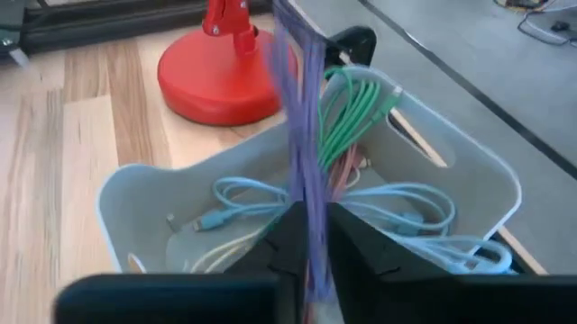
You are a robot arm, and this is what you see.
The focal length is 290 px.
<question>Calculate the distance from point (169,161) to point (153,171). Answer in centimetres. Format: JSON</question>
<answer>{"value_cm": 10}</answer>
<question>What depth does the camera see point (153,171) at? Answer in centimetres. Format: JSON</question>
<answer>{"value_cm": 17}</answer>
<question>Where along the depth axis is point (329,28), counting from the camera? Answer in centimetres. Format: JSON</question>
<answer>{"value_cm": 229}</answer>
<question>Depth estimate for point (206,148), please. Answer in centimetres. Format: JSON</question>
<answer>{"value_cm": 27}</answer>
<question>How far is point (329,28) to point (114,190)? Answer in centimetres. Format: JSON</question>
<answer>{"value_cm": 243}</answer>
